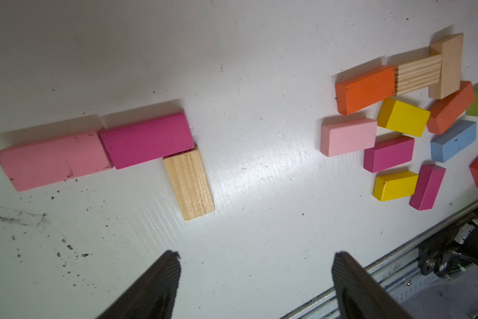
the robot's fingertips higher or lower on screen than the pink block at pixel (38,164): lower
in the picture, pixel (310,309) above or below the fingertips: below
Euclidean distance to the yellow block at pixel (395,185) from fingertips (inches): 9.3
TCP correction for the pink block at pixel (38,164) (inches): left 5.9, then up 0.7
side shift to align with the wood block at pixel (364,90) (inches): right 4.1
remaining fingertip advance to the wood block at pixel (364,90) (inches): 5.3
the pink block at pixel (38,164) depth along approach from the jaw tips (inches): 2.1
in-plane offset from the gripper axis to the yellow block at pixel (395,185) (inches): right 6.9, then down 2.6
